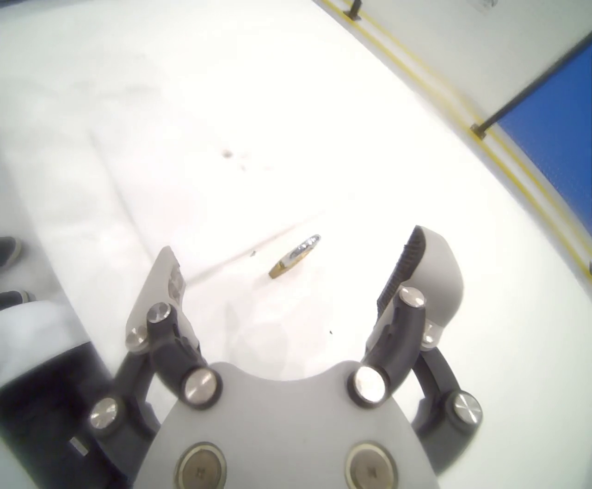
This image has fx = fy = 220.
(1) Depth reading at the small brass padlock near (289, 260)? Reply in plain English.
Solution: Maybe 19.5 centimeters.
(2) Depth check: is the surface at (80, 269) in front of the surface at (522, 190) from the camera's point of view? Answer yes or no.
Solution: Yes
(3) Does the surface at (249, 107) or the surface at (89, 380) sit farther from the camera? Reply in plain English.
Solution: The surface at (249, 107) is the more distant one.
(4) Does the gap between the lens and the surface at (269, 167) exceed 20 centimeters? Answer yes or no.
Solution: Yes
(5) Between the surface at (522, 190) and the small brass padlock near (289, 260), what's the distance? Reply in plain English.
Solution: My estimate is 217.6 centimeters.
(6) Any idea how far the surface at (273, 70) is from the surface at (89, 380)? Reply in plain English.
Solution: Close to 42.4 centimeters.
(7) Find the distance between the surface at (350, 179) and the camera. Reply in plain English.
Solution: It's roughly 29.2 centimeters from the lens.
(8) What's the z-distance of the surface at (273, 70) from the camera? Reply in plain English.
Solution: About 33.4 centimeters from the camera.
